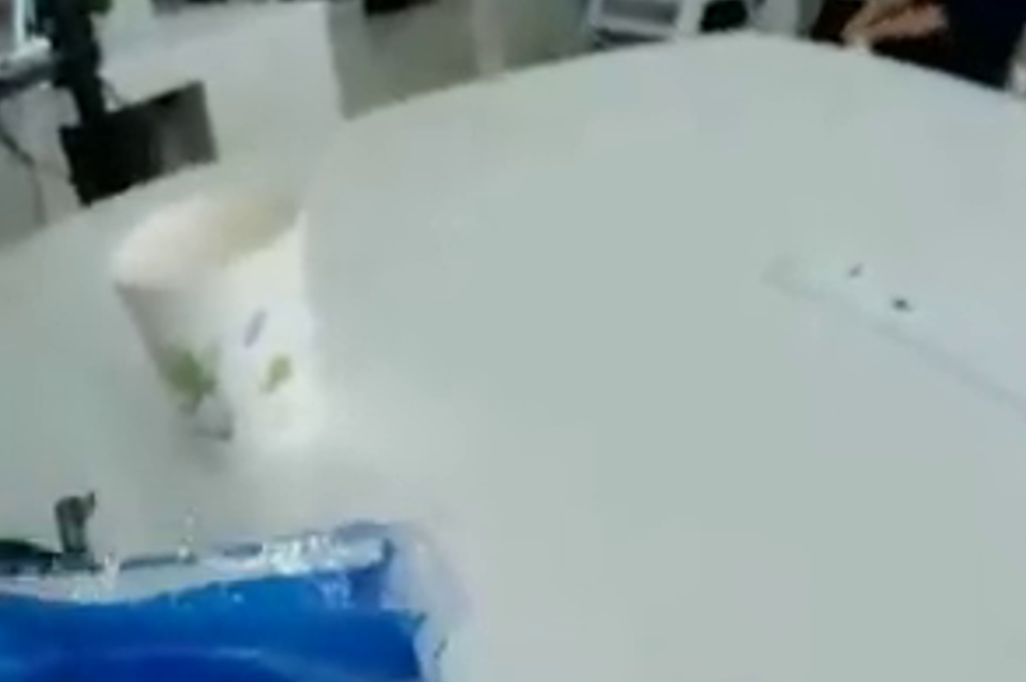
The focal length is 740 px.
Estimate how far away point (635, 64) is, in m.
0.727
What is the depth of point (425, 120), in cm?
60.7
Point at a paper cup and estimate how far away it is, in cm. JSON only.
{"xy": [194, 288], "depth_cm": 21.4}
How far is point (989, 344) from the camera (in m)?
0.261
